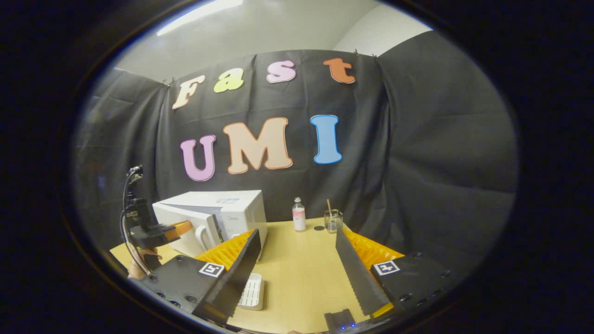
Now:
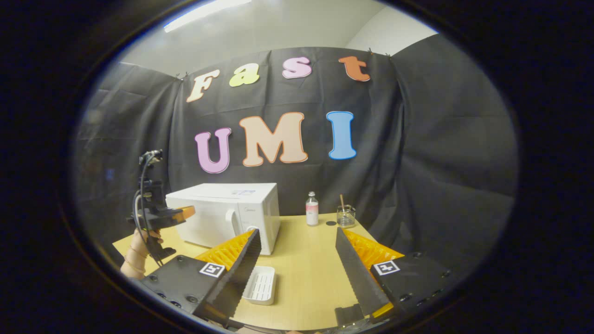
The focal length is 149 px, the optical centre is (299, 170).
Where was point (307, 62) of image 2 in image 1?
[291, 65]
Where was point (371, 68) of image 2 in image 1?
[357, 70]
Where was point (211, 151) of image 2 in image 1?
[197, 159]
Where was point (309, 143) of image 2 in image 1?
[293, 148]
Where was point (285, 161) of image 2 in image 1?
[270, 167]
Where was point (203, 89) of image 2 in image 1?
[188, 95]
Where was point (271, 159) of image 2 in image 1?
[255, 166]
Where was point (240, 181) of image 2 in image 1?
[225, 188]
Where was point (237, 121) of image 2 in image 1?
[221, 128]
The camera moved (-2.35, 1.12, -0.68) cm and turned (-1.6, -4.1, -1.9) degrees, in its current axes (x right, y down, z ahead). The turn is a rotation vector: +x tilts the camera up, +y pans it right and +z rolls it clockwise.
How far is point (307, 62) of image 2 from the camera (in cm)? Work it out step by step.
Match in image 1: (291, 65)
Lens distortion: too large to triangulate
Depth by eye: about 73.2 cm
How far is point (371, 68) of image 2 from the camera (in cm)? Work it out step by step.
Match in image 1: (357, 70)
Lens distortion: too large to triangulate
Depth by eye: about 69.3 cm
